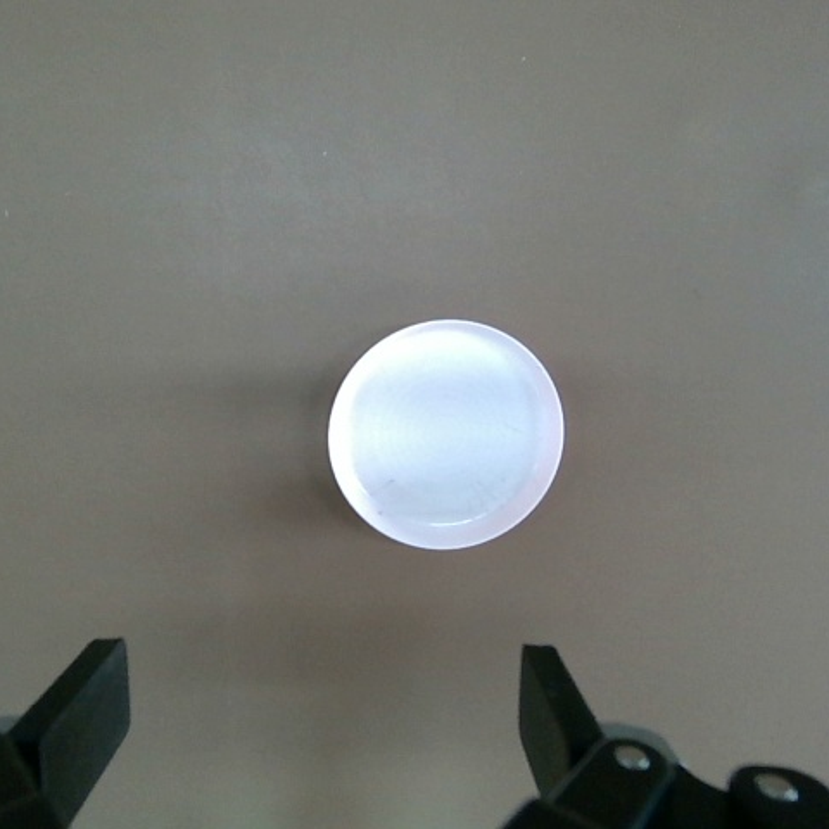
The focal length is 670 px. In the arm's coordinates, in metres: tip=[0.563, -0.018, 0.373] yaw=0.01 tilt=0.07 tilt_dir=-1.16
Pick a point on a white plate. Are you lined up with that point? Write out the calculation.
White plate: at (448, 427)
Where the gripper would land: (342, 410)
Error right in the image: about 0.085 m
Error up in the image: about -0.017 m
Image right, in the arm's axes = (cos(yaw), sin(yaw)) = (cos(0.01), sin(0.01)) = (1.000, 0.010)
Image up, in the arm's axes = (-sin(yaw), cos(yaw)) = (-0.010, 1.000)
Move = error right * image right + error up * image up = 0.085 * (1.000, 0.010) + (-0.017) * (-0.010, 1.000) = (0.085, -0.016) m
Target = tip + move = (0.563, -0.018) + (0.085, -0.016) = (0.648, -0.034) m
Length of the move = sqrt(0.085^2 + (-0.016)^2) = 0.086 m
Lined up (within 0.02 m)? 0.086 >= 0.02, so no
